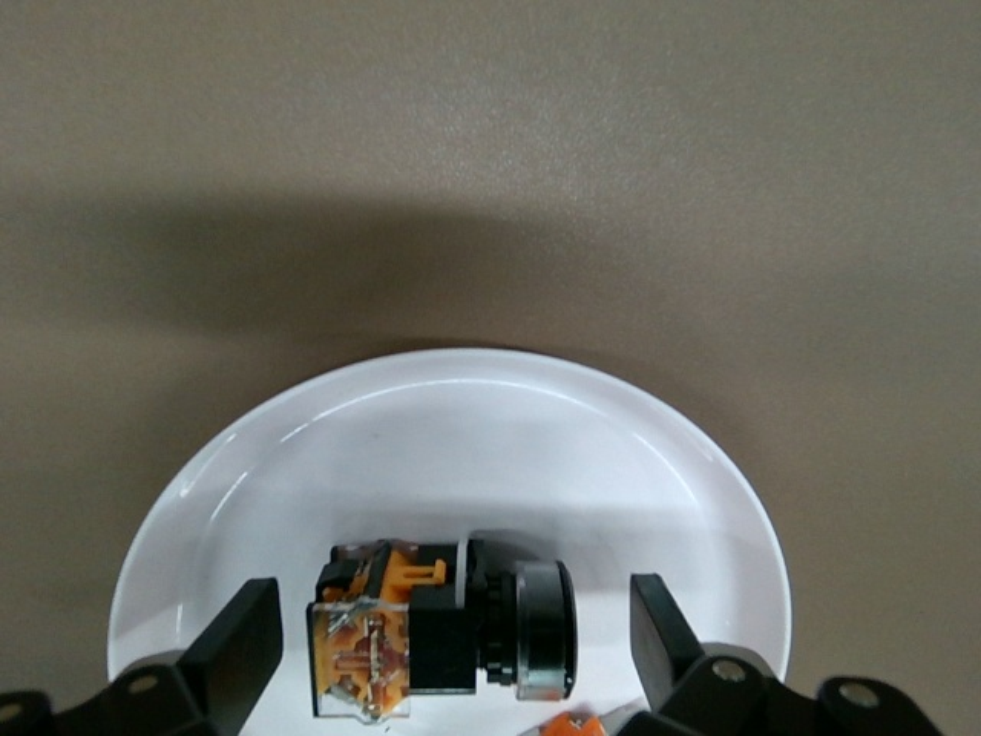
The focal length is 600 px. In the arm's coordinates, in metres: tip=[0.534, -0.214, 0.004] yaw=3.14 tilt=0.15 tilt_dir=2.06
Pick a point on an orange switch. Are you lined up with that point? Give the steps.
Orange switch: at (445, 629)
Where the gripper would land: (454, 586)
Error right in the image ≈ -0.003 m
Error up in the image ≈ 0.001 m
Image right, in the arm's axes = (cos(yaw), sin(yaw)) = (cos(3.14), sin(3.14)) = (-1.000, 0.002)
Image up, in the arm's axes = (-sin(yaw), cos(yaw)) = (-0.002, -1.000)
Move = error right · image right + error up · image up = -0.003 · (-1.000, 0.002) + 0.001 · (-0.002, -1.000) = (0.003, -0.001) m
Target = tip + move = (0.534, -0.214) + (0.003, -0.001) = (0.537, -0.215) m
Length of the move = √(0.003² + (-0.001)²) = 0.003 m
Lined up (within 0.02 m)? 0.003 < 0.02, so yes
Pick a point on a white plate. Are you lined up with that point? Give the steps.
White plate: at (460, 430)
Where the gripper would land: (454, 586)
Error right in the image ≈ 0.003 m
Error up in the image ≈ 0.044 m
Image right, in the arm's axes = (cos(yaw), sin(yaw)) = (cos(3.14), sin(3.14)) = (-1.000, 0.002)
Image up, in the arm's axes = (-sin(yaw), cos(yaw)) = (-0.002, -1.000)
Move = error right · image right + error up · image up = 0.003 · (-1.000, 0.002) + 0.044 · (-0.002, -1.000) = (-0.003, -0.044) m
Target = tip + move = (0.534, -0.214) + (-0.003, -0.044) = (0.531, -0.258) m
Length of the move = √((-0.003)² + (-0.044)²) = 0.044 m
Lined up (within 0.02 m)? 0.044 ≥ 0.02, so no
